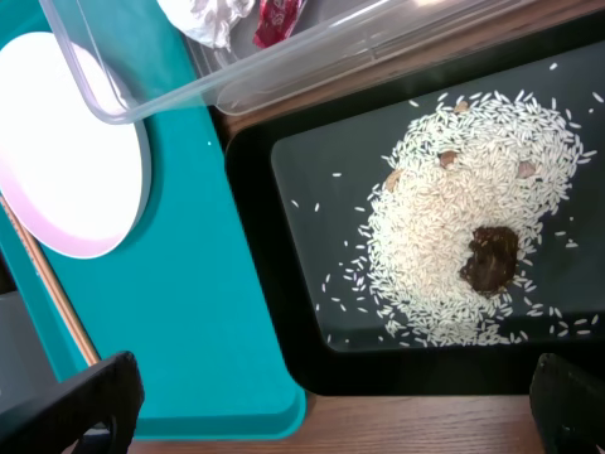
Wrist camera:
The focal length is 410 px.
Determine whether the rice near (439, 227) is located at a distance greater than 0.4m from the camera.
No.
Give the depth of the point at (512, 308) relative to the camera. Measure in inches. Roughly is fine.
Roughly 10in.
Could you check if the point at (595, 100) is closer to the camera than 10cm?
No.
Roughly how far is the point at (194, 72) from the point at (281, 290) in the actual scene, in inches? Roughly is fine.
Roughly 7in.
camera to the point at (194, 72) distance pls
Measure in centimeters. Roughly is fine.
Looks like 30cm.
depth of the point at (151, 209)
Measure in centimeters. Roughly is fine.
36cm from the camera.
